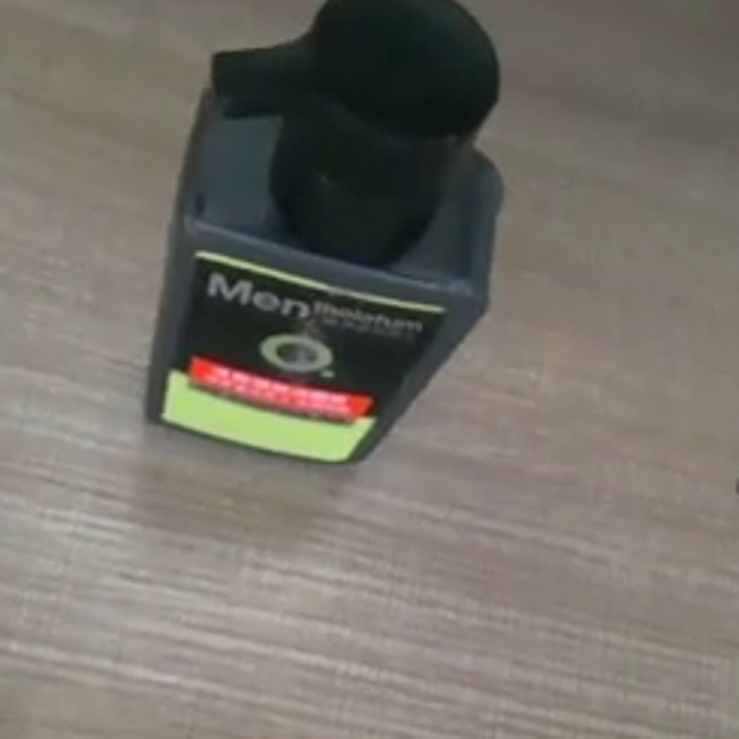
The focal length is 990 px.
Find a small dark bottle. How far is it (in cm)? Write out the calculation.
Pixel: (327, 269)
Endpoints: (179, 194), (492, 239)
Size in pixels = √((492 - 179)² + (239 - 194)²) = 316 px
True size ≈ 5.7 cm
Distance from the camera = focal length · true size / size in pixels = 990 · 5.7 / 316 = 17.9 cm
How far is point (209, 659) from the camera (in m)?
0.263
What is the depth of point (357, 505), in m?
0.283
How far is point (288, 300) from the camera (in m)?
0.194
